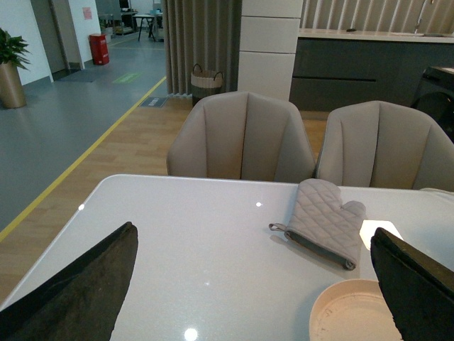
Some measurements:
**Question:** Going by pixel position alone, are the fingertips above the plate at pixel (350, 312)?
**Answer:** Yes.

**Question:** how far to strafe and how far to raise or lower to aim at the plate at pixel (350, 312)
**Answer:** Roughly 18.5 cm right and 33.4 cm down.

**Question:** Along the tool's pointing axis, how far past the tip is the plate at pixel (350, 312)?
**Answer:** 19.3 cm or so.

